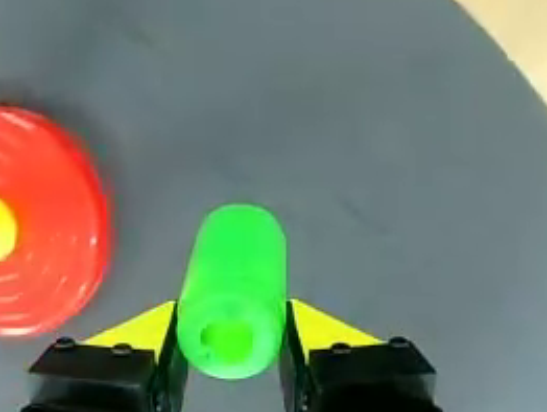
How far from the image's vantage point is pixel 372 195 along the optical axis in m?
0.317

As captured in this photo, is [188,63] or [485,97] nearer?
[188,63]

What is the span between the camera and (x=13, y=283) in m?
0.275

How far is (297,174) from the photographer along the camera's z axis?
12.16 inches

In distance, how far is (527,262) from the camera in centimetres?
34.1

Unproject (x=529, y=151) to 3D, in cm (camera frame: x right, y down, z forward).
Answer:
(21.7, -3.9, 32.7)

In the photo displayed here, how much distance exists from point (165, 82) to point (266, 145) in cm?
8.2

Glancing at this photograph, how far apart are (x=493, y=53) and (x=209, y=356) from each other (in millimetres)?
332

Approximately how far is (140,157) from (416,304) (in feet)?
0.775

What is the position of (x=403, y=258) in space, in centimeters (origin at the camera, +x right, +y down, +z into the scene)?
(9.9, 4.1, 32.7)

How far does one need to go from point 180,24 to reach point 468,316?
0.324 meters

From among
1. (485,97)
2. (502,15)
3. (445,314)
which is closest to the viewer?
(485,97)

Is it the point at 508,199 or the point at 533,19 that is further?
the point at 533,19

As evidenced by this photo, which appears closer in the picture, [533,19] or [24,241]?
[24,241]

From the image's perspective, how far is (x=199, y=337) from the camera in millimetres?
88

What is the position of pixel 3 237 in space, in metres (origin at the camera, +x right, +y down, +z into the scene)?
(-0.173, 0.025, 0.248)

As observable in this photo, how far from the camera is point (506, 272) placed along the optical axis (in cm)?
33.9

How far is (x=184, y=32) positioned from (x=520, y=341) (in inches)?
15.36

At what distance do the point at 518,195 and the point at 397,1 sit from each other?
18.8cm

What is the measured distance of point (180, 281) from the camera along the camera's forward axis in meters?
0.311

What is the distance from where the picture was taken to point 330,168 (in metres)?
0.311

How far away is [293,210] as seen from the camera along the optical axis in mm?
312

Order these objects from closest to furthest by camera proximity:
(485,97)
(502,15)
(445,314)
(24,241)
(24,241)
(485,97)
(445,314)
(502,15)
